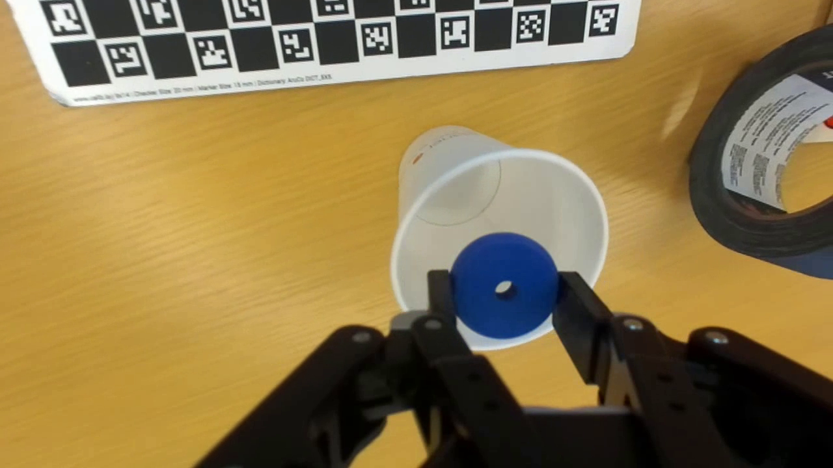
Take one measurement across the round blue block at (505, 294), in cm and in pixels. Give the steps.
True size: about 3.9 cm
Edge pixels: (501, 233), (508, 339)
Apparent size = sqrt((508 - 501)^2 + (339 - 233)^2) = 106 px
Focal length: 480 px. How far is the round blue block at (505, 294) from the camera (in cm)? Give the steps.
Distance from the camera = focal length * true size / apparent size = 480 * 3.9 / 106 = 17.7 cm
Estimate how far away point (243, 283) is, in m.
0.298
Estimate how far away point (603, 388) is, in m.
0.130
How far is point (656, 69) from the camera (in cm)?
27.5
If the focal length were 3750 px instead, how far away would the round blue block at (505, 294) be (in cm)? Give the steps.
Distance from the camera = focal length * true size / apparent size = 3750 * 3.9 / 106 = 138.0 cm
